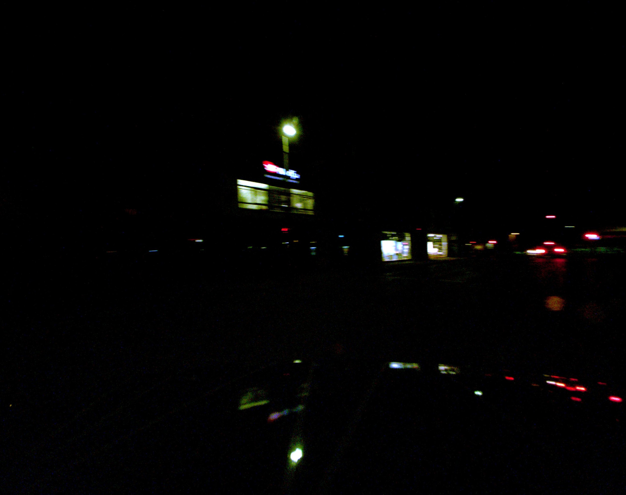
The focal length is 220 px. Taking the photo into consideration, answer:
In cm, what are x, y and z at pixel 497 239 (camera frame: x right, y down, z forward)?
(4527, -255, 5433)

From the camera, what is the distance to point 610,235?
3991 cm

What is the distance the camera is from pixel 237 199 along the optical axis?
542 inches

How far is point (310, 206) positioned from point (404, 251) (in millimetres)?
16430

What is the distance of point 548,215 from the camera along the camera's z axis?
34.8 metres

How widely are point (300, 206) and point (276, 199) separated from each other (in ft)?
6.85

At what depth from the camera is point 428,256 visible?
3039 centimetres

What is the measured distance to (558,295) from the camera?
7.05 metres

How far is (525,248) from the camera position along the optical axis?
7244cm

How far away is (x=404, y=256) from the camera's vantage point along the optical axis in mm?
27426

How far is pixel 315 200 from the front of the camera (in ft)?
58.2

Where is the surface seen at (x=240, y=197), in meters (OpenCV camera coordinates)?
(-4.69, -3.32, 13.99)

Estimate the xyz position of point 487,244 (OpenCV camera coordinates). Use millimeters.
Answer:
(44527, -1481, 56303)

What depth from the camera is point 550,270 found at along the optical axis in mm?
13935
